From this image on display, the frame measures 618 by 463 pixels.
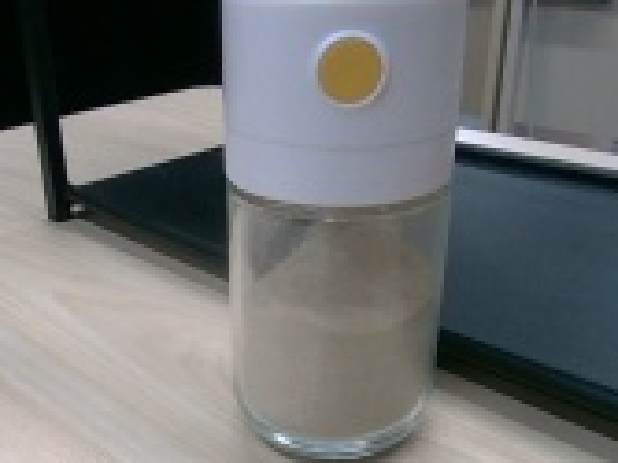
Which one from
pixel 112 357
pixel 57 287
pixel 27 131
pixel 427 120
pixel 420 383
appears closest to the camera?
pixel 427 120

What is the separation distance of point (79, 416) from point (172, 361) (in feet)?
0.139

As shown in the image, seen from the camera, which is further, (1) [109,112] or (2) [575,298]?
(1) [109,112]

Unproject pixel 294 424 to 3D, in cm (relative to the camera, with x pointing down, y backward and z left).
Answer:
(5.5, -22.7, 0.5)

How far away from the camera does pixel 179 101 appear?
658 millimetres

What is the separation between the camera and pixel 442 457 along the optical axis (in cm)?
23.2

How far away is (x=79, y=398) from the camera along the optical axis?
0.254m

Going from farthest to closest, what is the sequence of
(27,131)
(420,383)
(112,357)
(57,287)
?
(27,131), (57,287), (112,357), (420,383)

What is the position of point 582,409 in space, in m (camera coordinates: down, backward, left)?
(0.053, -0.250, -0.080)

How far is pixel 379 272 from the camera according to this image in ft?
0.699

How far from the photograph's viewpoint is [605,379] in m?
0.267

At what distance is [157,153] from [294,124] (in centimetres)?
34.1

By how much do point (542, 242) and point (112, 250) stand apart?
19.1 centimetres

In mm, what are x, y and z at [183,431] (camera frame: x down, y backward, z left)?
(61, -240, 39)

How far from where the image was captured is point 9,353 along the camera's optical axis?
280mm

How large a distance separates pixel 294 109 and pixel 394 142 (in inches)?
0.99

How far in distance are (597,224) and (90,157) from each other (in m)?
0.302

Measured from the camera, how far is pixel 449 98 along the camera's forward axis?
206 millimetres

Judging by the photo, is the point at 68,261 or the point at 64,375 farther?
the point at 68,261

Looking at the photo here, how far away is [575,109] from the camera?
1.617m

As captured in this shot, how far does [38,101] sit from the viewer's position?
37.7 centimetres

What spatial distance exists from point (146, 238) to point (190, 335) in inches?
3.75

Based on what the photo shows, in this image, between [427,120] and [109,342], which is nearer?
[427,120]
